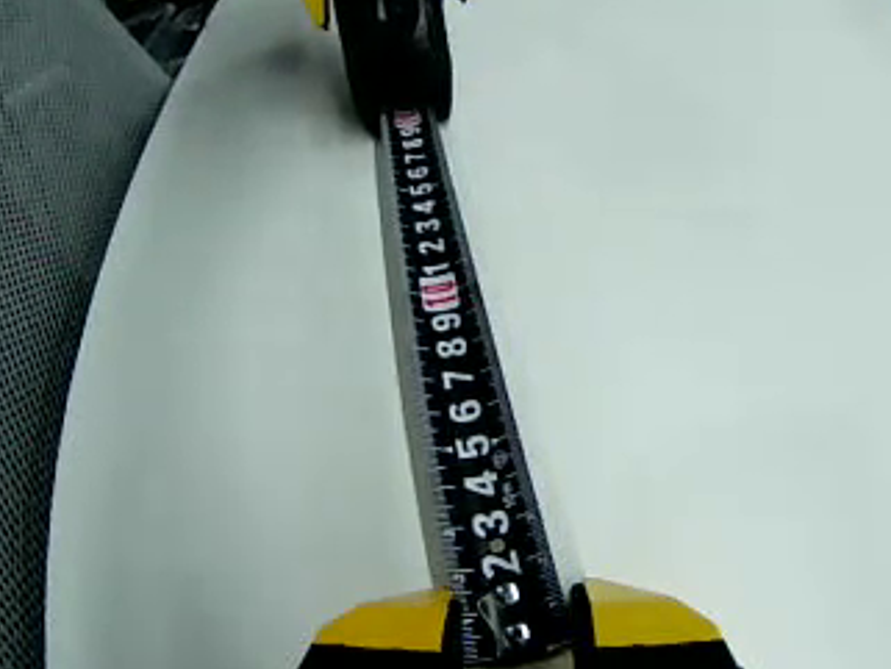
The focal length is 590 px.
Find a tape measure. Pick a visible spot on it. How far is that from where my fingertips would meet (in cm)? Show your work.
Where the fingertips would meet: pixel (517, 583), depth ≈ 12.5 cm
Tape measure: pixel (473, 489), depth ≈ 13.5 cm
Ahead = object depth - fingertip depth = 13.5 - 12.5 = 1.0 cm
Right of the fingertips ≈ -1.0 cm
Down from the fingertips ≈ -2.0 cm
Straight-line distance = sqrt(ahead^2 + right^2 + down^2) = sqrt(1.0^2 + (-1.0)^2 + (-2.0)^2) = 2.4 cm
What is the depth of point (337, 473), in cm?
14.8
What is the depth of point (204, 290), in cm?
19.3
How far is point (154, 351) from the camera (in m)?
0.177
